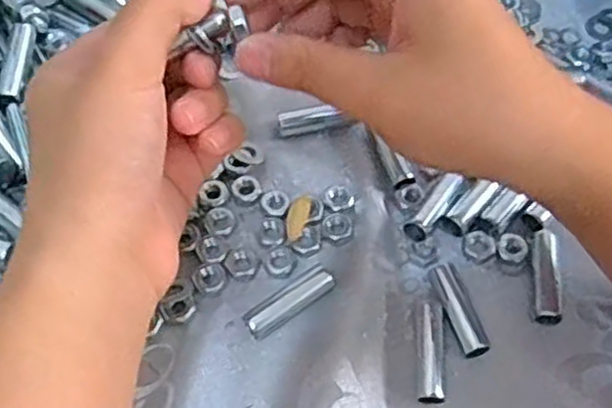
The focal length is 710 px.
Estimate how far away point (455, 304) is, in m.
0.288
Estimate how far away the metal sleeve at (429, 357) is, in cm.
28.1
